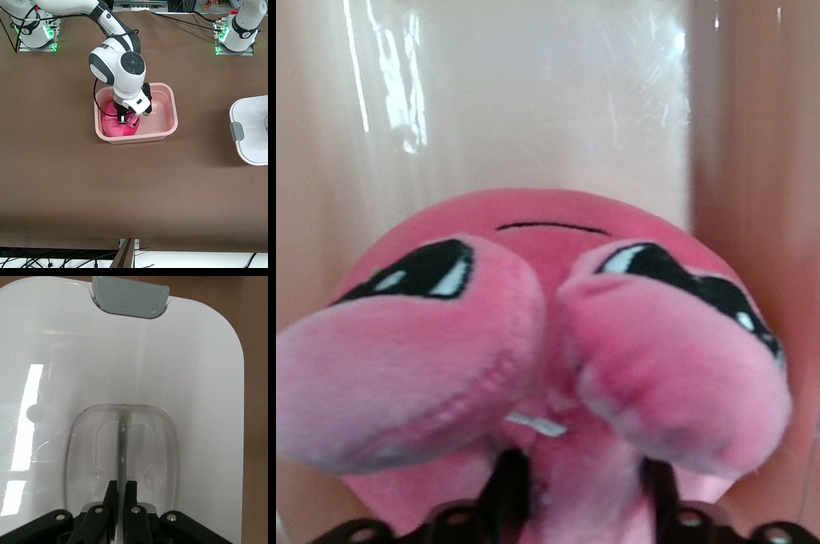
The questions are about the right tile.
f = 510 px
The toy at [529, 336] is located 0.069 m from the end effector's fingertips.
